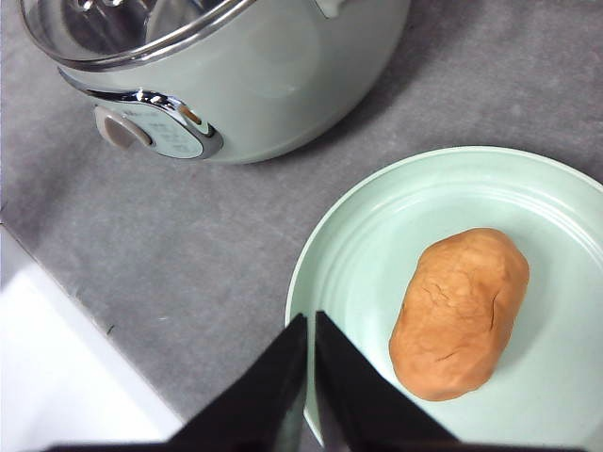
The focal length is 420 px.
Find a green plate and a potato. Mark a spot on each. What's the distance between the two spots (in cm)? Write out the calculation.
Green plate: at (541, 397), depth ≈ 21.9 cm
Potato: at (465, 291), depth ≈ 19.9 cm
Difference in the image plane ≈ 7.3 cm
Depth difference = 21.9 − 19.9 = 2.0 cm
Straight-line distance = √(difference in the image plane² + depth difference²) = √(7.3² + 2.0²) = 7.6 cm
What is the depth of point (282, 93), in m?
0.251
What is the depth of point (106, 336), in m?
0.343
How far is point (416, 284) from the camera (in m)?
0.212
